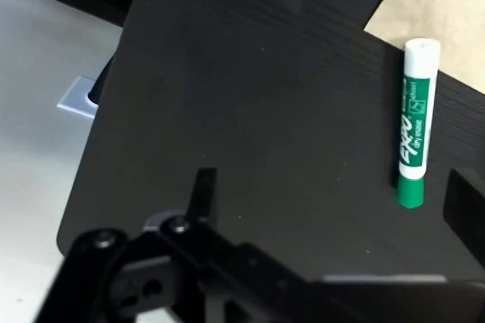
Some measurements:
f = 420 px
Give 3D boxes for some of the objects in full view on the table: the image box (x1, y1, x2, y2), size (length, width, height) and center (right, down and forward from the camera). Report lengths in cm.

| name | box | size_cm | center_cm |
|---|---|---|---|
| green dry erase marker | [397, 39, 441, 208] | [11.5, 1.9, 2.3] | [10.6, -2.2, 26.5] |

